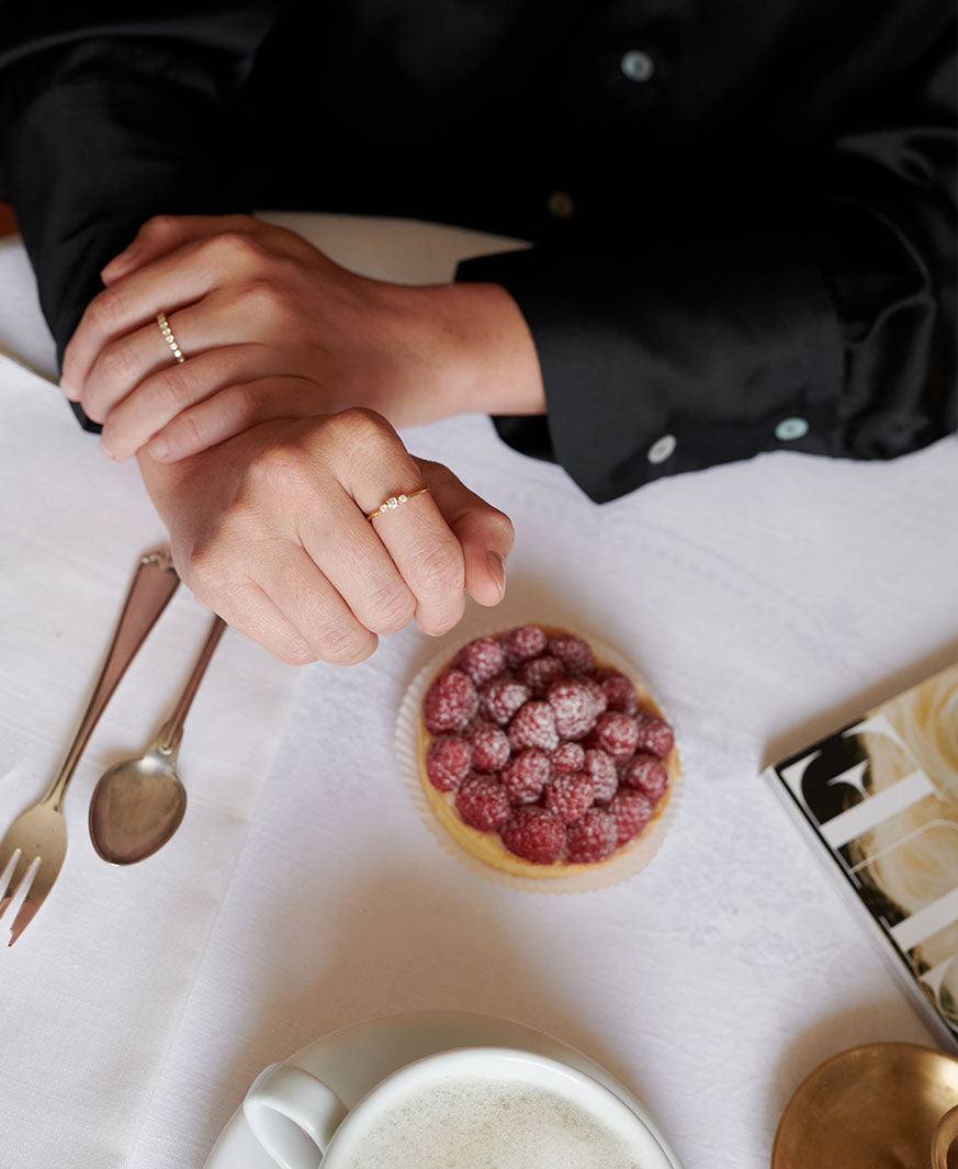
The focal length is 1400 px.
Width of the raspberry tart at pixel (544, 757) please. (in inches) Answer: 4.0 inches
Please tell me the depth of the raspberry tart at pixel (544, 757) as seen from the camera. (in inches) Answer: 19.6 inches
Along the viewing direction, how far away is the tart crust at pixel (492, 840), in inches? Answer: 19.6 inches
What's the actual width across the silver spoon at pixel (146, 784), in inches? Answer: 1.1 inches
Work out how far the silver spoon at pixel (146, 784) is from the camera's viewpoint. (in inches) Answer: 19.4 inches
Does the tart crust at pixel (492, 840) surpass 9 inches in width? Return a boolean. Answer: False
